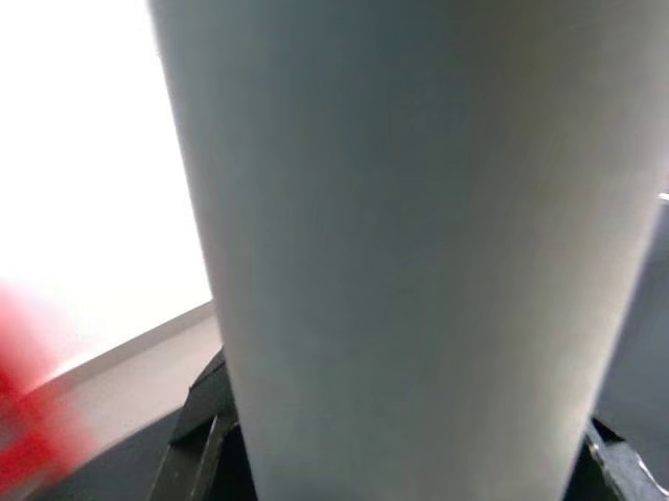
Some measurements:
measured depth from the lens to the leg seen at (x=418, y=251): 0.045 m
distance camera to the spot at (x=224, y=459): 0.062 m
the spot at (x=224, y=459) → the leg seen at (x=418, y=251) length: 0.044 m
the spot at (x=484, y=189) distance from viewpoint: 0.042 m
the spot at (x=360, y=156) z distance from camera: 0.041 m
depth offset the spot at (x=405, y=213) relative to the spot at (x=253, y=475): -0.023 m
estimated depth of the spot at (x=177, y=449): 0.062 m
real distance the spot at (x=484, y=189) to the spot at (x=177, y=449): 0.057 m
